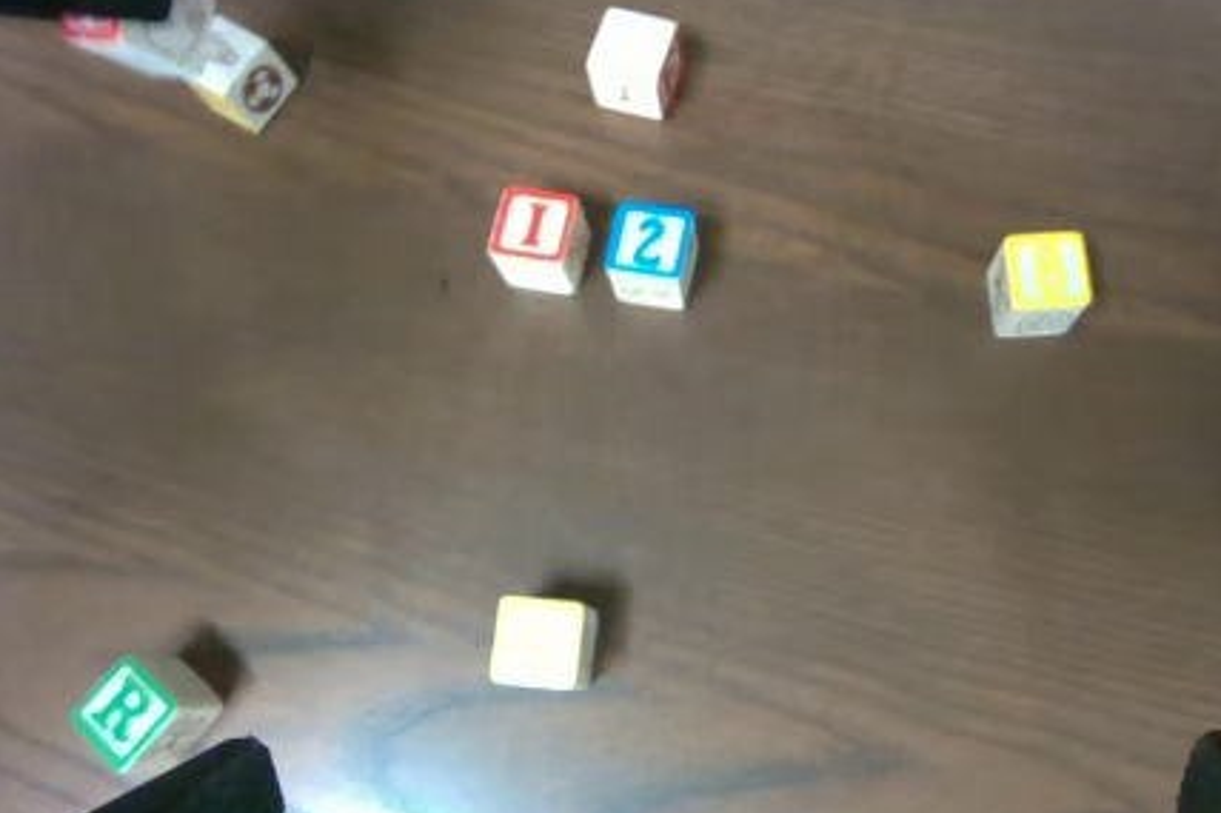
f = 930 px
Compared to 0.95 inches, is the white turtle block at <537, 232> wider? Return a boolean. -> True
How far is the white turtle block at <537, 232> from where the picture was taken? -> Roughly 14.2 inches.
